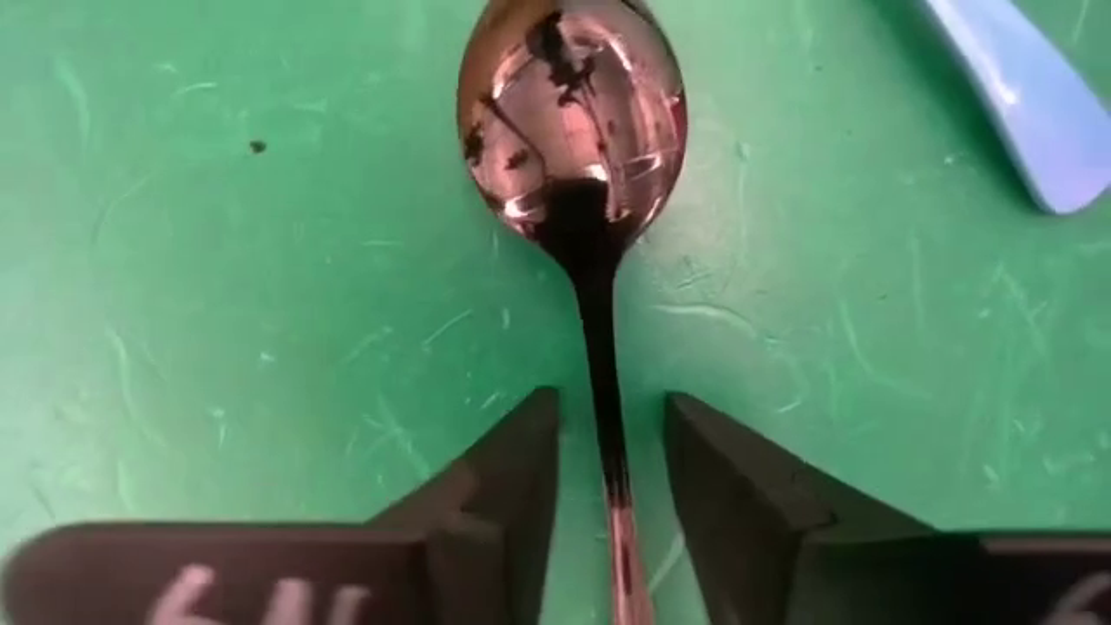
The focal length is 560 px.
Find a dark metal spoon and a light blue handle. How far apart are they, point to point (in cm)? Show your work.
Dark metal spoon: pixel (578, 157), depth ≈ 8.2 cm
Light blue handle: pixel (1016, 105), depth ≈ 9.4 cm
Offset in the image plane ≈ 7.6 cm
Depth offset = 9.4 - 8.2 = 1.2 cm
Straight-line distance = √(offset in the image plane² + depth offset²) = √(7.6² + 1.2²) = 7.7 cm
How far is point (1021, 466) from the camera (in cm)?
10.5
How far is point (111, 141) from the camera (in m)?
0.093
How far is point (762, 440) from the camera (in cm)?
7.9
